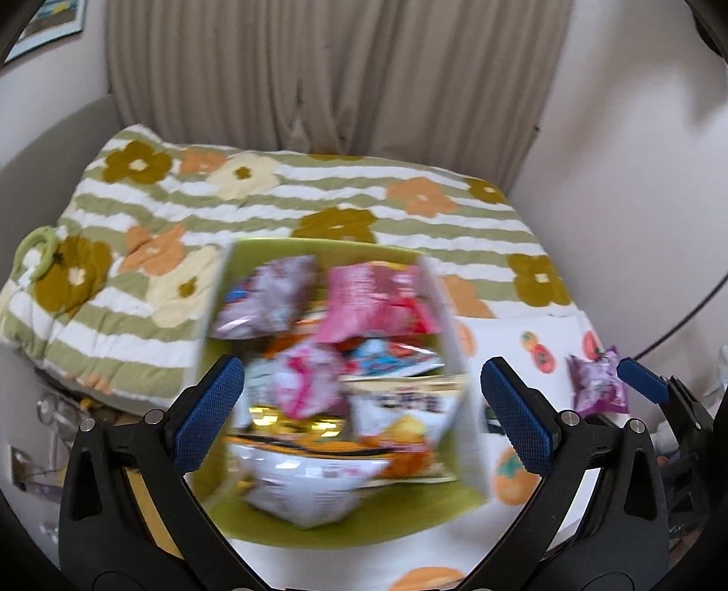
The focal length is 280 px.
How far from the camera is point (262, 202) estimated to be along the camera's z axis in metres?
0.911

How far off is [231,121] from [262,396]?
4.206ft

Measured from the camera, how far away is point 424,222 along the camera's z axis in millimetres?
1007

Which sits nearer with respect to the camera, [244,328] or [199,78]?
[244,328]

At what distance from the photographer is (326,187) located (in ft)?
3.421

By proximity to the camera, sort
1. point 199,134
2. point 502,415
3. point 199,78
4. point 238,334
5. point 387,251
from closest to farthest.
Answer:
point 502,415
point 238,334
point 387,251
point 199,78
point 199,134

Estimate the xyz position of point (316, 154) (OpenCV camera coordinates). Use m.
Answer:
(-0.222, -0.652, 1.175)

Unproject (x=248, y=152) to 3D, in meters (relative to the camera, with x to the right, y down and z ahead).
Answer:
(-0.521, -0.635, 1.066)

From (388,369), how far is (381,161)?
3.797 feet

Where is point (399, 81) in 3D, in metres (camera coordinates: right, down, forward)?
(0.162, -0.950, 0.980)

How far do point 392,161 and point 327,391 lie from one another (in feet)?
4.108

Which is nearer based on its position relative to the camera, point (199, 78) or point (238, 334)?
point (238, 334)

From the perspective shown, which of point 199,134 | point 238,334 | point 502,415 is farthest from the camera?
point 199,134

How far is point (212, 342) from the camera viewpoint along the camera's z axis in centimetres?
25.1

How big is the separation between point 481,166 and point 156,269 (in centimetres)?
156.6

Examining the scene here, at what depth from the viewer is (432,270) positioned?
35.8 centimetres

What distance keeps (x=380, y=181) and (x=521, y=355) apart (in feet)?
3.018

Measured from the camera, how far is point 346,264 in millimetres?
375

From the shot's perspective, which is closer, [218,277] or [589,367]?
[218,277]

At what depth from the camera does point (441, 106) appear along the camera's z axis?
1111mm

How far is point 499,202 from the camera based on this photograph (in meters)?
1.236

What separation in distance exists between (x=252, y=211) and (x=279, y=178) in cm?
22.9

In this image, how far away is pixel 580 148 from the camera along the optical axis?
33.58 inches
